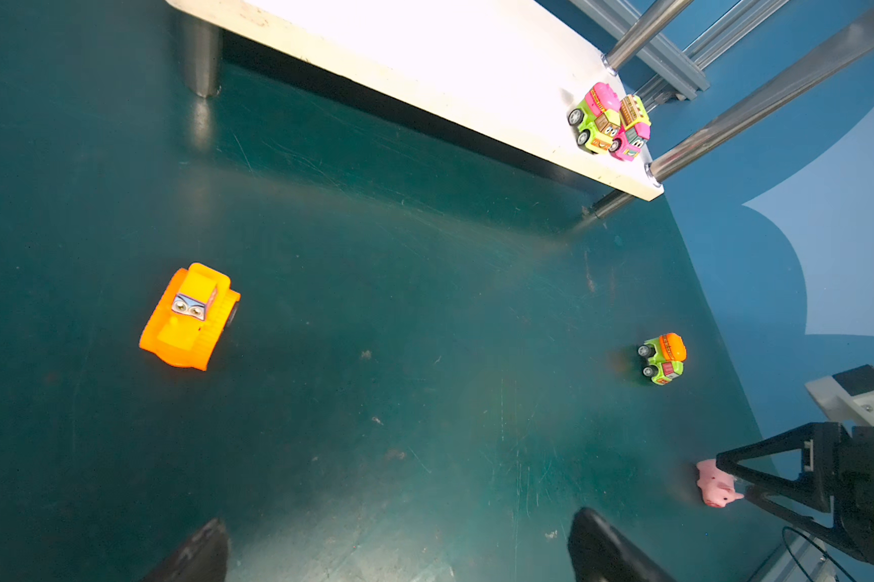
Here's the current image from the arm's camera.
If this photo were flipped horizontally, left to right, would the orange vehicle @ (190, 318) be on the left or right side of the pink pig? right
If the orange vehicle and the pink pig got mixed up and traded places, where would the pink pig sit relative to the orange vehicle afterward, right or left? left
Which direction in the camera image, right or left, would you advise sending the gripper so it ends up farther from the orange-lime truck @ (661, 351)? left
A crop window starts centred on the image; to bring it closer to the orange-lime truck, should it slide right or left? right
If you convert top-origin pixel y to y-up coordinates using y' = height - y, which has the larger y', the pink pig or the orange vehicle? the orange vehicle
